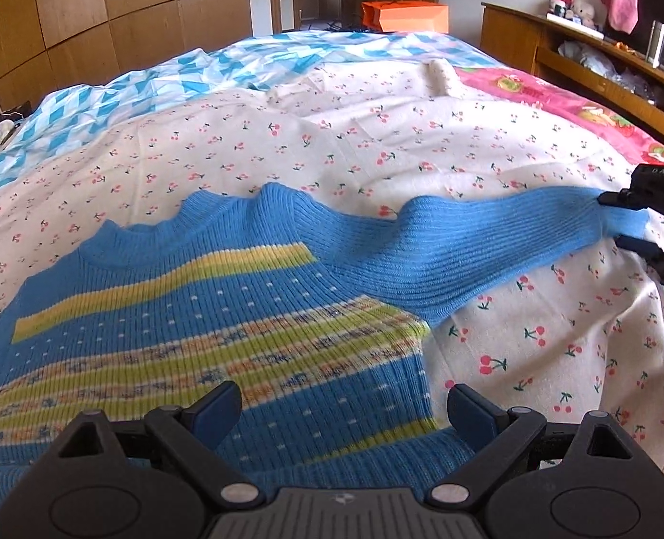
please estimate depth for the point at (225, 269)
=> That's 25.2 centimetres.
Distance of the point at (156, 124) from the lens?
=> 42.8 centimetres from the camera.
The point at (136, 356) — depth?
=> That's 20.4 centimetres.
